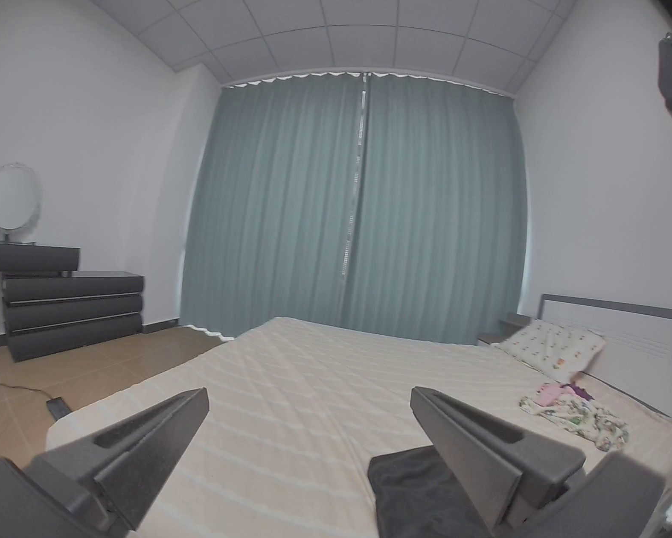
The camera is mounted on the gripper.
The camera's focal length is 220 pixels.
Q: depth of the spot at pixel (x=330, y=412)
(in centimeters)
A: 52.0 cm
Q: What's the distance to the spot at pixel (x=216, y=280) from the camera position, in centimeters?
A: 195.8 cm
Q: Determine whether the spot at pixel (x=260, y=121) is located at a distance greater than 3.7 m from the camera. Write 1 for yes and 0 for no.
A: 0
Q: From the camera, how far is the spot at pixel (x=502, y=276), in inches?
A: 69.4 in
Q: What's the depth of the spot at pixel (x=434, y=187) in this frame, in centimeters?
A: 182.1 cm
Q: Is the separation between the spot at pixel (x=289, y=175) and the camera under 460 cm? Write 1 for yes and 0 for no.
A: 1
